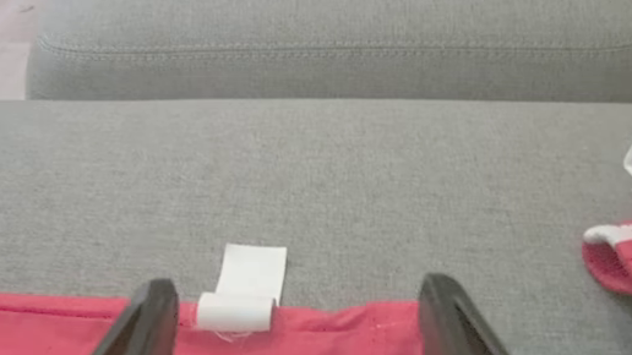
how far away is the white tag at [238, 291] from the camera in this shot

approximately 22.8 cm

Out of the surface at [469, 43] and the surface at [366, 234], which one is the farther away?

the surface at [469, 43]

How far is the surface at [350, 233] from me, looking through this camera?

approximately 25.7 cm

